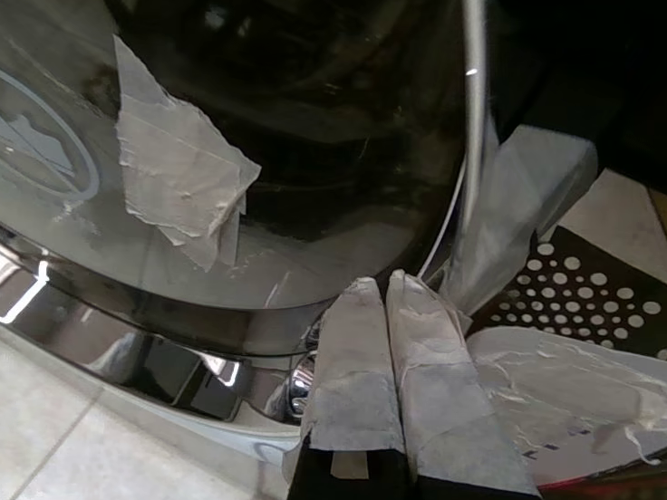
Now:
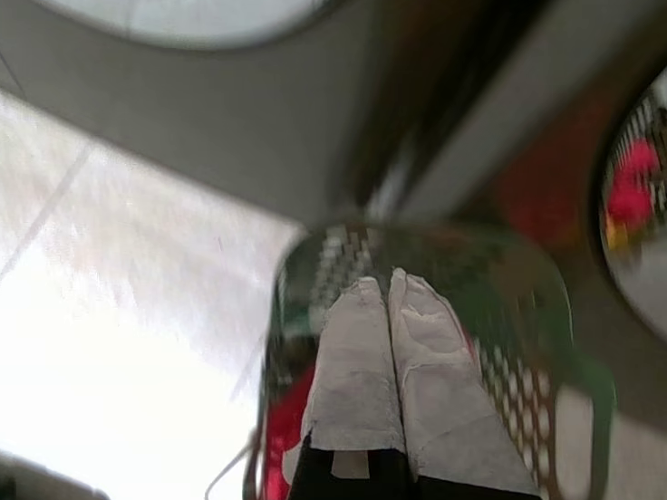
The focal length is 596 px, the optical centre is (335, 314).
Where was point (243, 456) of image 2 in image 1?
out of view
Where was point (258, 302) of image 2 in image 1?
out of view
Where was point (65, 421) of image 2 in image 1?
out of view
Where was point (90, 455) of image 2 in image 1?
out of view
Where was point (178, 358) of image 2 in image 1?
out of view
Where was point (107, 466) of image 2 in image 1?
out of view
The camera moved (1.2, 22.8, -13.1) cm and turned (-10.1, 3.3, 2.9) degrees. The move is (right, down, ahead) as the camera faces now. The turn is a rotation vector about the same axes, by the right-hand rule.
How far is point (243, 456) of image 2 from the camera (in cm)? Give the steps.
In image 1: out of view, so can't triangulate
Estimated depth ≈ 75.1 cm
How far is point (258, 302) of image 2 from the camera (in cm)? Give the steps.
In image 1: out of view, so can't triangulate
Estimated depth ≈ 79.7 cm
